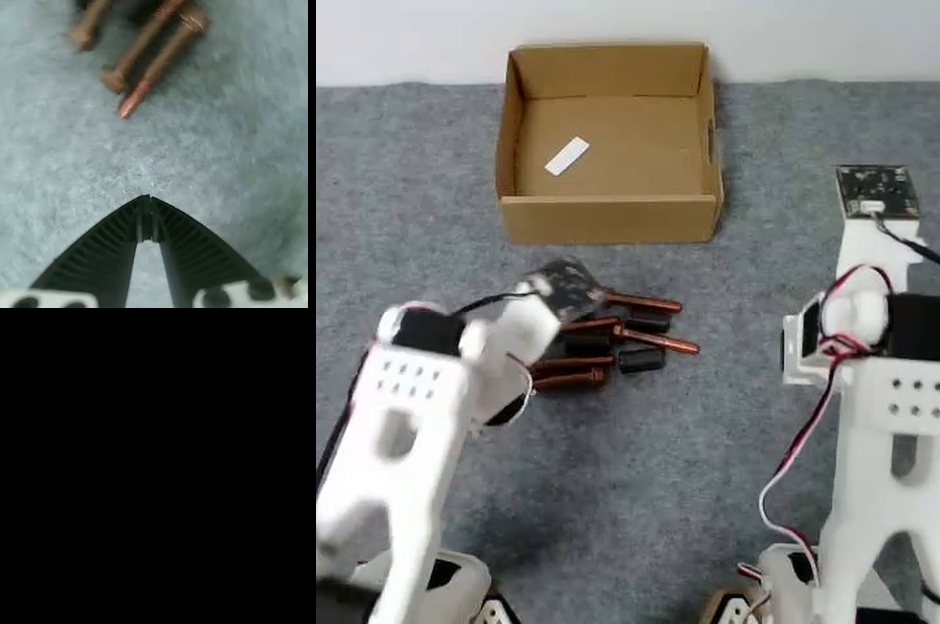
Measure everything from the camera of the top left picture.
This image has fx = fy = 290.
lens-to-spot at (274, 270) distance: 20.5 cm
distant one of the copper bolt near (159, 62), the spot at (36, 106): the spot at (36, 106)
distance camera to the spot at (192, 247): 9.6 cm
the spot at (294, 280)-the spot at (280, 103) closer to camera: the spot at (280, 103)
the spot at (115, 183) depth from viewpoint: 20.1 cm
